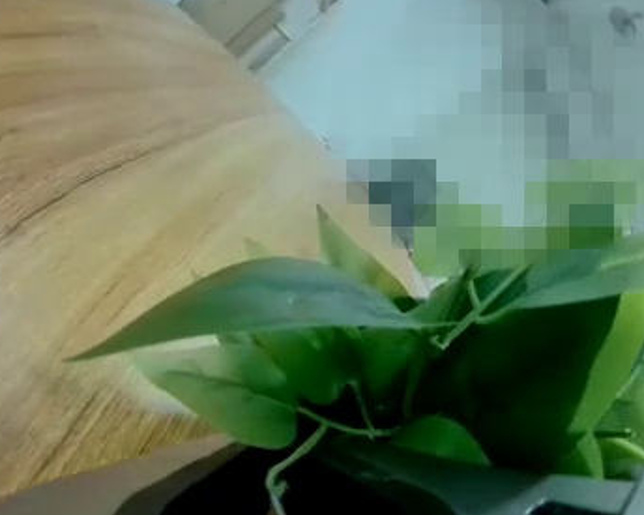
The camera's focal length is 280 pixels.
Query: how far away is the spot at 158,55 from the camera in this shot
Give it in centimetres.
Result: 33 centimetres
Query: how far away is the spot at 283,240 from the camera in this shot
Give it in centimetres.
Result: 29 centimetres
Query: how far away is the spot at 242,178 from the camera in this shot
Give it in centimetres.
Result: 30 centimetres
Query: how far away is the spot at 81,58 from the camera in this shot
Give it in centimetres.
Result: 19 centimetres
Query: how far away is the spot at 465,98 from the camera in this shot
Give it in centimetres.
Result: 251 centimetres
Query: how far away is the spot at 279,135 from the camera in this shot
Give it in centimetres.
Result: 53 centimetres
